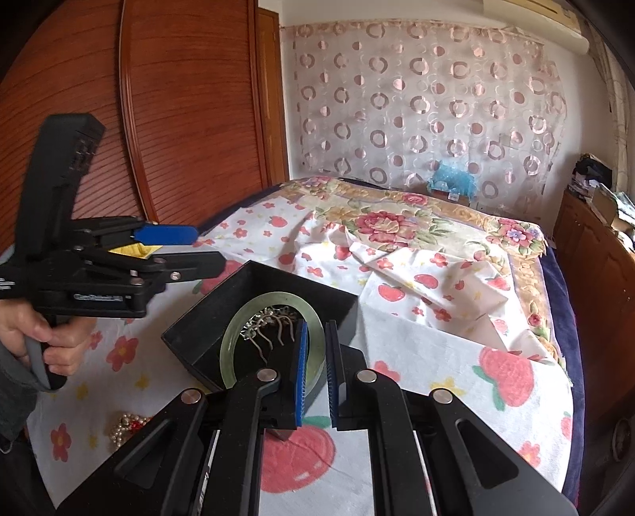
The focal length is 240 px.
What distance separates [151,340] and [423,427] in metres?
0.297

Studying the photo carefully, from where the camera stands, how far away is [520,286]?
2.092 ft

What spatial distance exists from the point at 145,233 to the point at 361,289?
58.0cm

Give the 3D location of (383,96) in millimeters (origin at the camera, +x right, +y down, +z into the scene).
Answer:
(517, -1312, 1485)

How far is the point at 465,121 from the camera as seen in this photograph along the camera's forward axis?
1296 millimetres

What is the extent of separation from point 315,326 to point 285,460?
119mm

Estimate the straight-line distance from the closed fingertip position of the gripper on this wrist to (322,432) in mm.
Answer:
100

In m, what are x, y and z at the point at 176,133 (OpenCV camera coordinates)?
(-0.560, -0.537, 0.754)

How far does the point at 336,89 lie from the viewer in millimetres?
1617

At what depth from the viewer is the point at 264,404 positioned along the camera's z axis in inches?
2.73

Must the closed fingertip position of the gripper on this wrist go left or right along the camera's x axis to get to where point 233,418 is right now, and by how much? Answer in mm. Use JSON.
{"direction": "left", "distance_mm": 24}

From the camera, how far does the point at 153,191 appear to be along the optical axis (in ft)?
2.490

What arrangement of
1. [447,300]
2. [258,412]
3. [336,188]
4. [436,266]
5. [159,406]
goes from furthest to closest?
1. [336,188]
2. [436,266]
3. [447,300]
4. [159,406]
5. [258,412]

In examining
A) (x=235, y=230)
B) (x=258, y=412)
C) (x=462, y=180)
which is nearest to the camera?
(x=258, y=412)

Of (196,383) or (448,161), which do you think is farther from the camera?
(448,161)

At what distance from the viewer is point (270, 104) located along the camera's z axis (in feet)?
5.666

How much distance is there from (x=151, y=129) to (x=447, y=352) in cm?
105.5

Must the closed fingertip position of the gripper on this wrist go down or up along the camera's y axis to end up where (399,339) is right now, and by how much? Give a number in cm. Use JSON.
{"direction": "down", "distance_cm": 3.6}

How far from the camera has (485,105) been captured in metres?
1.131

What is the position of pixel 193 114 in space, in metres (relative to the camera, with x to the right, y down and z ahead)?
(-0.516, -0.641, 0.783)

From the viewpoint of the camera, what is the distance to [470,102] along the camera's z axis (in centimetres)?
118.3

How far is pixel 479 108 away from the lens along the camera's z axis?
3.849ft

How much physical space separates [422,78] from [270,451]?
2.048m

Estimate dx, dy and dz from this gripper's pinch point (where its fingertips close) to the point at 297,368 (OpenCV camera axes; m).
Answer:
(-0.008, 0.000, -0.045)

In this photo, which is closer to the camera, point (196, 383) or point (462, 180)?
point (196, 383)

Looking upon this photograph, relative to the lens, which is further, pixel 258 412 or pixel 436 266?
pixel 436 266

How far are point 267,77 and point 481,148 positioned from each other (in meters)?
1.789
